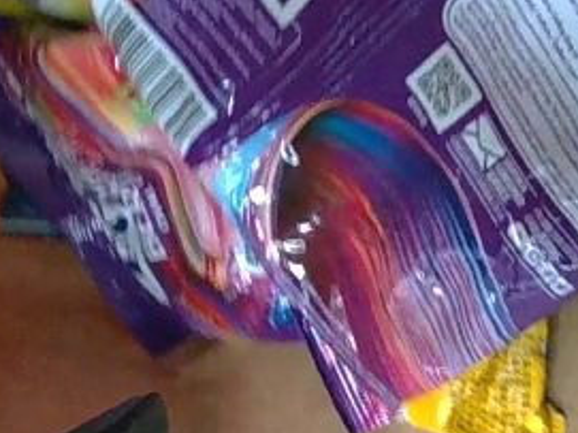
Next, the distance between the spot at pixel column 293, row 88 and the purple packet near column 410, row 220. I need it in meters.
Answer:
0.038 m
How far back from the lens is the spot at pixel column 214, row 99? I need it in meters.
Answer:
0.198 m
How far does the yellow packet near column 489, row 402 lie from the point of view of this shot? I need it in meters.
Answer:
0.191 m
From the spot at pixel column 357, row 118, how far is the spot at pixel column 214, row 99? I need it in meters.
Answer:
0.036 m
Estimate depth: the purple packet near column 410, row 220. I need it in meters.
Answer:
0.181 m
